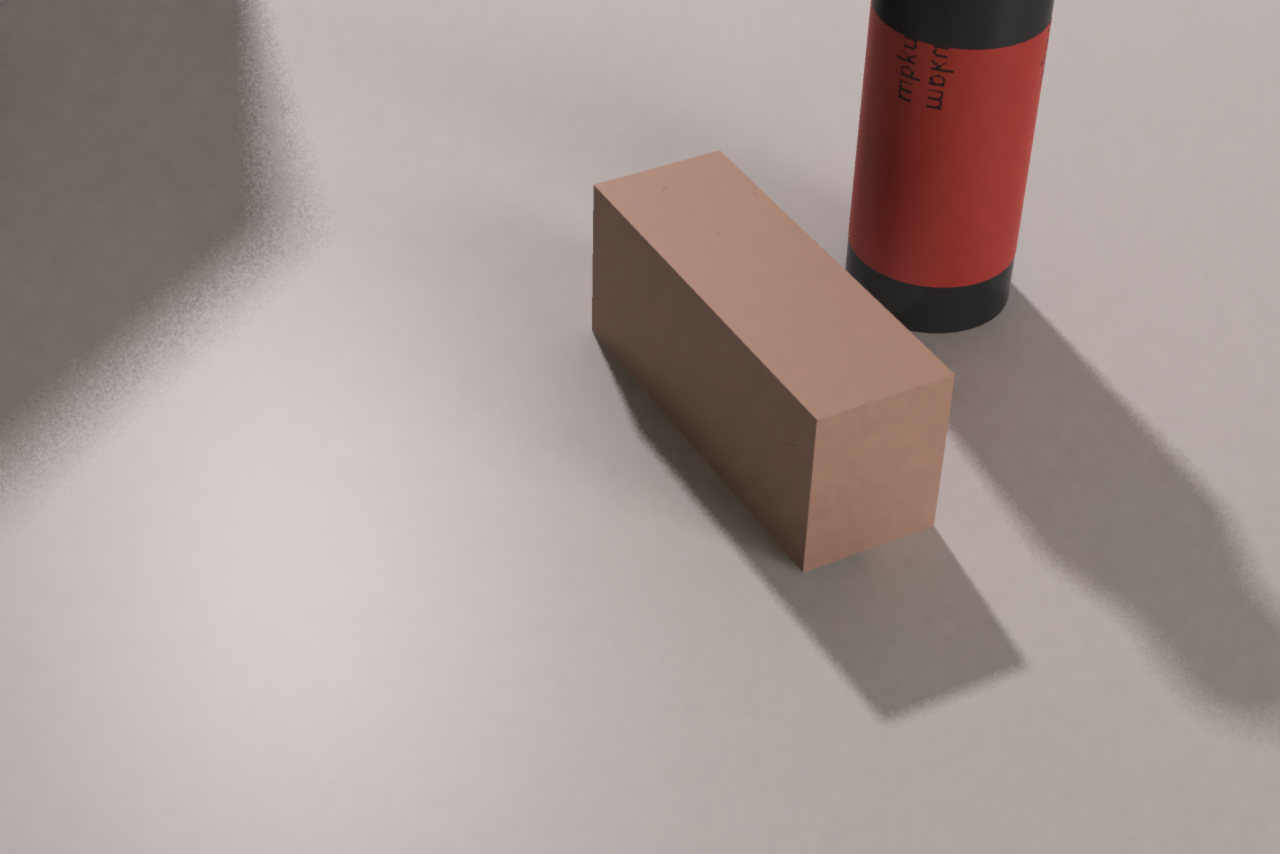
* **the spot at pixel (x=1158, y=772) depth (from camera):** 47.7 cm
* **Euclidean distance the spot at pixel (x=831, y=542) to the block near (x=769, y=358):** 4.6 cm
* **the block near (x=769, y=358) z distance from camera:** 51.2 cm
